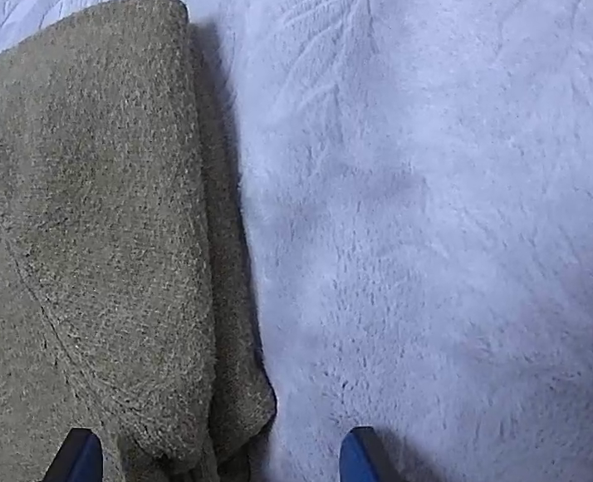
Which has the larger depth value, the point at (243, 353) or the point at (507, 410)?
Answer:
The point at (243, 353)
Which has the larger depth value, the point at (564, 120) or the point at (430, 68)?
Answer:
The point at (430, 68)
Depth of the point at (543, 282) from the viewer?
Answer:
0.108 m
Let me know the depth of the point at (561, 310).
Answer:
0.104 m
